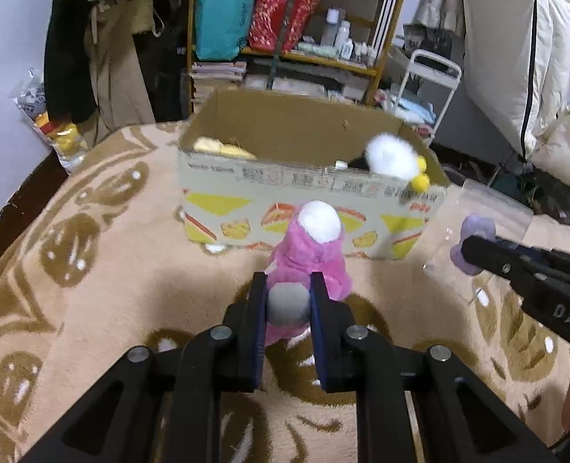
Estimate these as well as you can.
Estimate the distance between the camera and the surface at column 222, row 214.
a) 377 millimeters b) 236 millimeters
b) 236 millimeters
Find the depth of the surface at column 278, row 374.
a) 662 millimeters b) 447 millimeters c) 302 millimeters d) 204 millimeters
d) 204 millimeters
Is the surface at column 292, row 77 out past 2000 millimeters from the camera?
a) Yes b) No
b) No
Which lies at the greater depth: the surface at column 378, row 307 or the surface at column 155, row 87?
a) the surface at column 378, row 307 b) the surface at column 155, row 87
b) the surface at column 155, row 87
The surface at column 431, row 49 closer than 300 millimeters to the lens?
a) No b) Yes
a) No
